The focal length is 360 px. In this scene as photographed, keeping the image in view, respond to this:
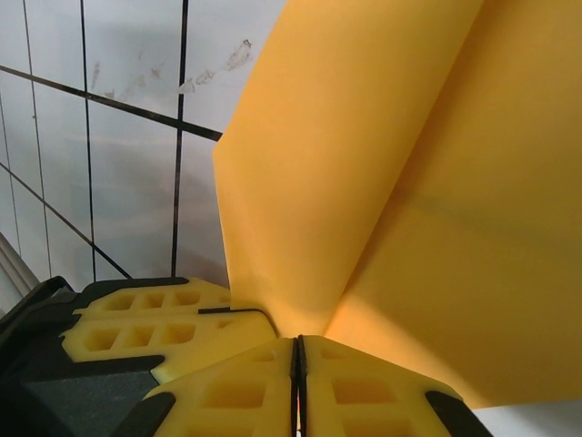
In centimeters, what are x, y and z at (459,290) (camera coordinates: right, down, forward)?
(4.3, 1.7, 9.0)

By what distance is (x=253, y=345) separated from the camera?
0.12m

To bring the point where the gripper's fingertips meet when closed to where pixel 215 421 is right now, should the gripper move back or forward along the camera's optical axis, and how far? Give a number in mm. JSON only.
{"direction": "back", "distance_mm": 36}

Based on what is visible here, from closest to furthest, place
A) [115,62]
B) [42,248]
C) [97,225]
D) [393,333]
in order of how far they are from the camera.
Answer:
[393,333] → [115,62] → [97,225] → [42,248]

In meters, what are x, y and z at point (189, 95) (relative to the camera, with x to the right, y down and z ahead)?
(-0.042, -0.053, 0.148)

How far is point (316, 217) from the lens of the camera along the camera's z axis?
101mm

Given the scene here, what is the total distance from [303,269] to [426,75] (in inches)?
2.41

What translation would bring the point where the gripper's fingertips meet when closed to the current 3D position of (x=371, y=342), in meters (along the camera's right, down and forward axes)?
(0.023, 0.003, 0.018)

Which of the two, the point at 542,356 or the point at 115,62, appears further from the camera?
the point at 115,62

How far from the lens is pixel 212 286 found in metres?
0.14

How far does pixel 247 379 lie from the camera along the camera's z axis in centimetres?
6.9

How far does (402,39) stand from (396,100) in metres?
0.01

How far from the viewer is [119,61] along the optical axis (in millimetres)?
181

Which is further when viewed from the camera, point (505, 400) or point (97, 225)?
point (97, 225)

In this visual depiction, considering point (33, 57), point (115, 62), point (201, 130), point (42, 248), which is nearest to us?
point (201, 130)

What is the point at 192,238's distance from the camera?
0.543 ft

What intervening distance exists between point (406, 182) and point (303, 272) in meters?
0.04

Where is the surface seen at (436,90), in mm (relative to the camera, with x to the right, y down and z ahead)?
(34, -31, 84)

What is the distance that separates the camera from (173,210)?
0.17 m

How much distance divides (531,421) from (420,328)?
31mm

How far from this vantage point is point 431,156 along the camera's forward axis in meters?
0.09

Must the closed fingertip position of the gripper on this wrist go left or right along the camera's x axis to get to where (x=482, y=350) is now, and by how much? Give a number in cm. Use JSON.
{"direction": "right", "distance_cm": 4.6}

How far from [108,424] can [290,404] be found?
2.89 inches

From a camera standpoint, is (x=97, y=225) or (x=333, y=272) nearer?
(x=333, y=272)

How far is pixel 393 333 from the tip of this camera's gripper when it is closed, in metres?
0.03

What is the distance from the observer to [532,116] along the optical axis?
7.4 cm
